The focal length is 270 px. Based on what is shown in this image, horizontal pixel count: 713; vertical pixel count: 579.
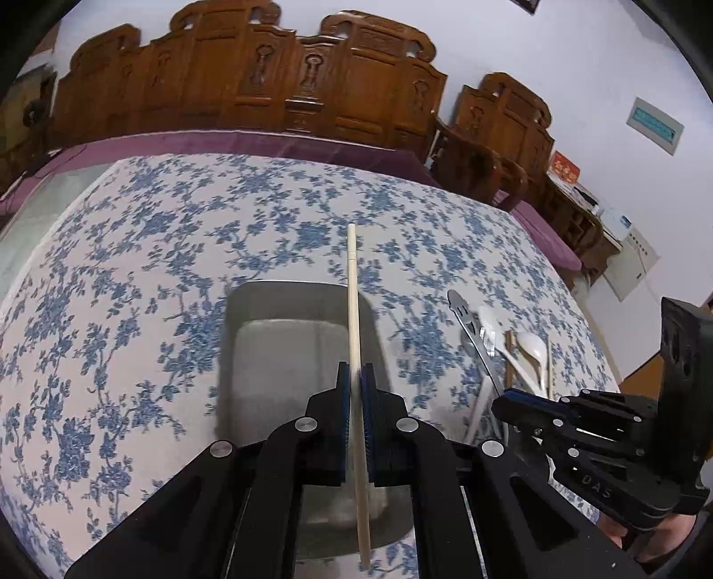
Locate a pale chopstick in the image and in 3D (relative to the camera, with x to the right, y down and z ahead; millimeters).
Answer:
[353, 285], at (-1, -9, 148)

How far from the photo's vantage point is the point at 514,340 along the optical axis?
342 mm

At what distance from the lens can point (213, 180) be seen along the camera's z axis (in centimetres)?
40.0

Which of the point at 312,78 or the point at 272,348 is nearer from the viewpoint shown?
the point at 272,348

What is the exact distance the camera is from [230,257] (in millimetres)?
298

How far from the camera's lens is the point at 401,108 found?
38.57 inches

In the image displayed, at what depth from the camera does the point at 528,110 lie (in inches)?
38.84

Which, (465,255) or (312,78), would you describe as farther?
(312,78)

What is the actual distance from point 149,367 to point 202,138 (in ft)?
3.17

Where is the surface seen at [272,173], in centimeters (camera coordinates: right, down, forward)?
(-15.7, -24.4, 45.6)

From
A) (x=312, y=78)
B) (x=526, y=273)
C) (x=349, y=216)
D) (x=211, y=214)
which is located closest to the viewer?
(x=211, y=214)

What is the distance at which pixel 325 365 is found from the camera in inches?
9.64

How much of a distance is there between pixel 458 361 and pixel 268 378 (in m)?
0.20

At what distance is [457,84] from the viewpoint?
3.091ft

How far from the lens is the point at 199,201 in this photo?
352mm

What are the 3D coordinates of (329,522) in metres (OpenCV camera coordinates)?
(-0.020, 0.165, 0.156)

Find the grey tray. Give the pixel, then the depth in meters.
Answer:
[241, 307], 0.224 meters

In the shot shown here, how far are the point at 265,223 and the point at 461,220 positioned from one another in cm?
40.3

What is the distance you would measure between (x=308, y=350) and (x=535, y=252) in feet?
2.03
